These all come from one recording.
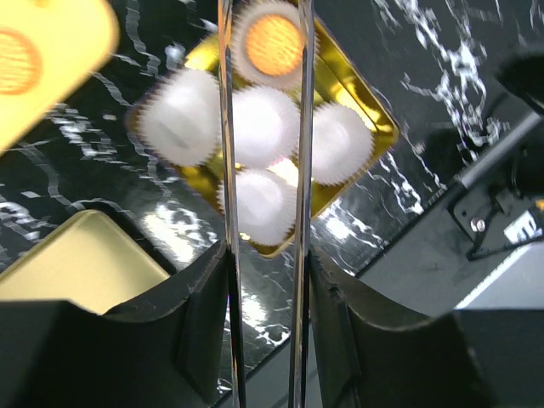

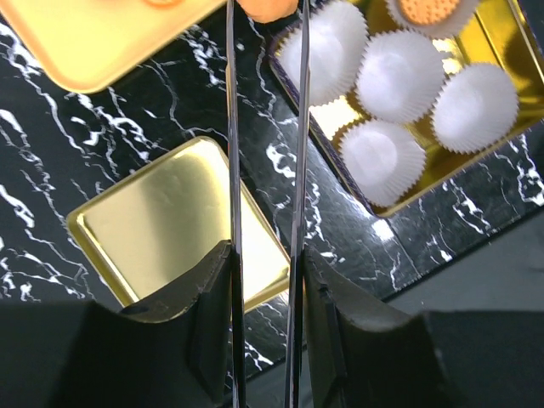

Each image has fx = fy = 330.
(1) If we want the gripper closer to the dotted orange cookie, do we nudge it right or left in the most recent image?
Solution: Right
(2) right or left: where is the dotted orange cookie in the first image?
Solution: Left
